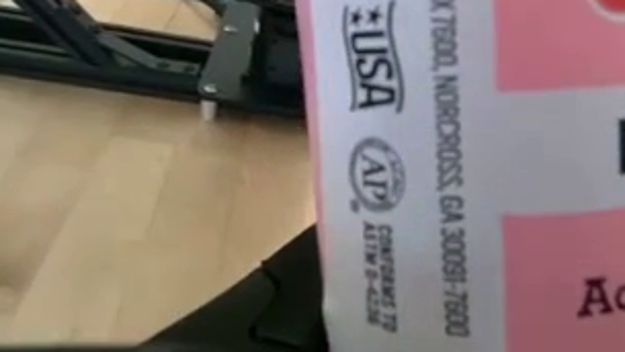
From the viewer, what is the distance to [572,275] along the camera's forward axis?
0.05 m

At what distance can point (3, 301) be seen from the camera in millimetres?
390

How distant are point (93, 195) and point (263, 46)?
0.17 meters

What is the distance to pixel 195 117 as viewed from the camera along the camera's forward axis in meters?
0.55

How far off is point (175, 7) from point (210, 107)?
7.14 inches

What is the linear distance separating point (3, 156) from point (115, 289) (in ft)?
0.47

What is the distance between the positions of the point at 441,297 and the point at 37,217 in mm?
420

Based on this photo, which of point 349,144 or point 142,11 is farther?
point 142,11

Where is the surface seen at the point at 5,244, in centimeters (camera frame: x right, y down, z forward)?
(-16.9, 3.6, 42.0)

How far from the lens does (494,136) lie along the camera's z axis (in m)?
0.05

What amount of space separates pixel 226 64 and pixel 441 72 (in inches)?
20.67

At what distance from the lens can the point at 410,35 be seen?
5.3cm

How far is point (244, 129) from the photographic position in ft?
1.77

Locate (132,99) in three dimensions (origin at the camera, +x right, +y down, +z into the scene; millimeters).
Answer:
(-137, -62, 551)

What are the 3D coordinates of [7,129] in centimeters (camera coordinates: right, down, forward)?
(-20.4, -3.4, 50.1)

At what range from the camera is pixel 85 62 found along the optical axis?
0.55m

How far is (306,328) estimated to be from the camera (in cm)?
6.5

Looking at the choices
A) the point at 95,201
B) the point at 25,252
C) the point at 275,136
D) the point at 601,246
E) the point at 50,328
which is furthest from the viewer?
the point at 275,136

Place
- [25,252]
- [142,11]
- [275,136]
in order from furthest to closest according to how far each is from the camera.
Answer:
[142,11] > [275,136] > [25,252]

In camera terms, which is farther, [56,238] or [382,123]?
[56,238]

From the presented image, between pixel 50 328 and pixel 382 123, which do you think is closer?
pixel 382 123

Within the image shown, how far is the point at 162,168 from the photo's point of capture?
0.49 m
